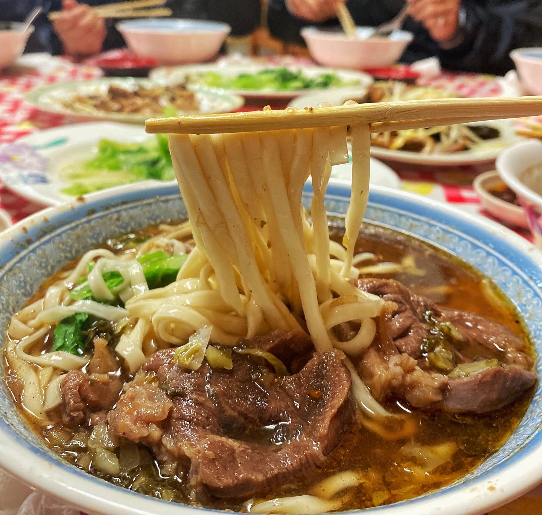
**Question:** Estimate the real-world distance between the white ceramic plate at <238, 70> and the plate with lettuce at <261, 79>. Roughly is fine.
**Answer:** 7 cm

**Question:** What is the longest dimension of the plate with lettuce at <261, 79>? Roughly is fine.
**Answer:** 27 cm

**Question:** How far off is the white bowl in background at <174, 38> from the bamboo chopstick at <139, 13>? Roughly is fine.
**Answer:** 7 cm

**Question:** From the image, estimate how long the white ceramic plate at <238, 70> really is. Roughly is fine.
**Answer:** 27 cm

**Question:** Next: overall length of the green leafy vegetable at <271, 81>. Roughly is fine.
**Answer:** 20 cm

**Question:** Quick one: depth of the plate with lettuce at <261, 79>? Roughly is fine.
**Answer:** 84 cm

